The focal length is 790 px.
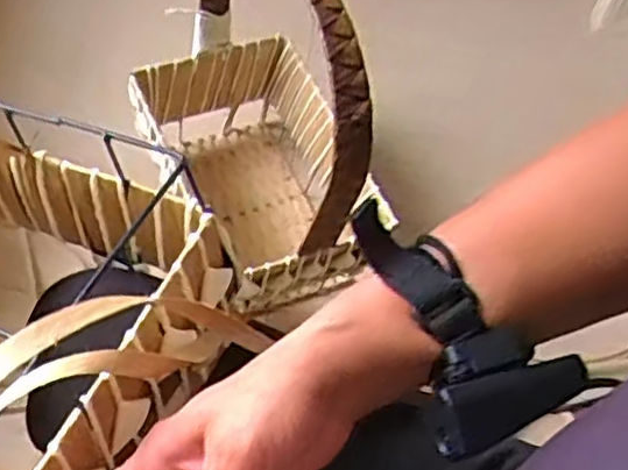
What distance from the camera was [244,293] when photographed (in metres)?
0.978

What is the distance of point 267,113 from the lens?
4.110 feet

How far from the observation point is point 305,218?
1178 millimetres

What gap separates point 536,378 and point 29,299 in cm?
81.9

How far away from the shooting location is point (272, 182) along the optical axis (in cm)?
120.3

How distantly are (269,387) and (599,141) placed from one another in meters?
0.186

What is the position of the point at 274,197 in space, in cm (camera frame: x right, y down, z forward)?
(-6.2, -5.4, 118.5)

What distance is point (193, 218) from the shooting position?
19.17 inches

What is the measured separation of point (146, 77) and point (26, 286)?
1.071 feet

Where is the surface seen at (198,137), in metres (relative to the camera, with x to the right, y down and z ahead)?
(-0.176, -0.145, 1.205)

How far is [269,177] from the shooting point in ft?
3.957

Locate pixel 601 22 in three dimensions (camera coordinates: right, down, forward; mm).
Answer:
(489, -364, 1564)

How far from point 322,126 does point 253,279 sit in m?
0.277

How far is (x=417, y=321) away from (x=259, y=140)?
2.908ft

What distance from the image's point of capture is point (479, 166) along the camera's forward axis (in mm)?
1537

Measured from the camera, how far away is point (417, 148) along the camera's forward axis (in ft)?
4.744

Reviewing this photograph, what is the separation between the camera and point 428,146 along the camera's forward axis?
1.456m

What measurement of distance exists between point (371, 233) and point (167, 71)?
765 mm
